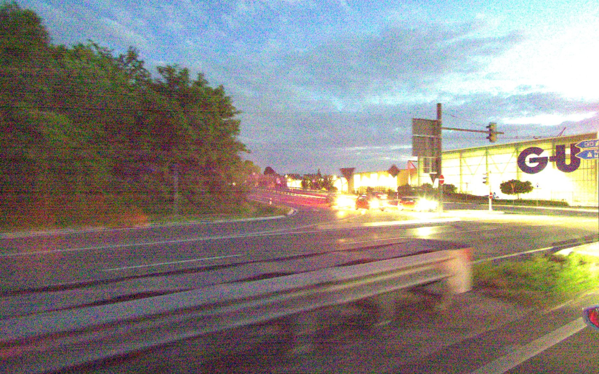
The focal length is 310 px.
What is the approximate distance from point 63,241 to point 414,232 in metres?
12.5

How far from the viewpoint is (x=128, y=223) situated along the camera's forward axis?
699 inches

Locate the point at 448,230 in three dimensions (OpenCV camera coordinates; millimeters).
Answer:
(6131, 1653, 12877)

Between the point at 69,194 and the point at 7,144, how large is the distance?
3669 mm

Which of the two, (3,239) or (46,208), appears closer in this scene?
(3,239)

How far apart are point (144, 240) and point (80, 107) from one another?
1826 cm

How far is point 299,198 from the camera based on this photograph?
184 ft

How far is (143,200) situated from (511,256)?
20107 millimetres

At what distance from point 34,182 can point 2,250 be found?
742 centimetres

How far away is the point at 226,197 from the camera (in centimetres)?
2544

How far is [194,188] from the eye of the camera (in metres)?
22.4

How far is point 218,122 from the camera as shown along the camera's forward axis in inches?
996

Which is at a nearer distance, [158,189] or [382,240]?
[382,240]

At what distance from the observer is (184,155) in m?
20.9

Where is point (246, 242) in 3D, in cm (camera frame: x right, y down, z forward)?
(-174, 163, 972)

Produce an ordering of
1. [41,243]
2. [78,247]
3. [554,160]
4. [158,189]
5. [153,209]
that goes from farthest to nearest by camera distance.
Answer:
[554,160]
[158,189]
[153,209]
[41,243]
[78,247]

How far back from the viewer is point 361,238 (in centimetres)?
1040

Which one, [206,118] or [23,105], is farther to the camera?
[206,118]

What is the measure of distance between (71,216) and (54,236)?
216 inches

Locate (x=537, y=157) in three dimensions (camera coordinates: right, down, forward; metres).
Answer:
(44.73, -5.73, 58.32)

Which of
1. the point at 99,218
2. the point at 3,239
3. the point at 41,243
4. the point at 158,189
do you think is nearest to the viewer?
the point at 41,243

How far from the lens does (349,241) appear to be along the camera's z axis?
970cm

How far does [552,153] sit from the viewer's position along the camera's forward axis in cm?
5647
